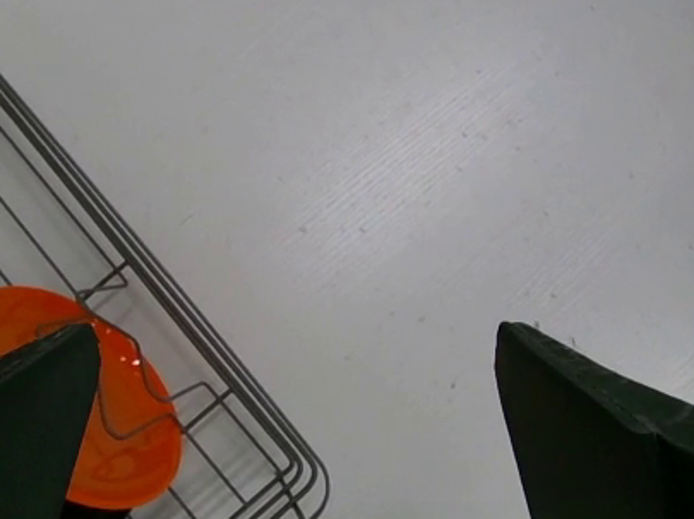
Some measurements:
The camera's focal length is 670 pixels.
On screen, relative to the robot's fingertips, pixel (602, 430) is lower.
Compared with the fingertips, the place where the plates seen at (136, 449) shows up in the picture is lower.
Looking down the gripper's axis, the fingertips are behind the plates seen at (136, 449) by 7.5 centimetres.
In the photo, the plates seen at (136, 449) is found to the left of the gripper.
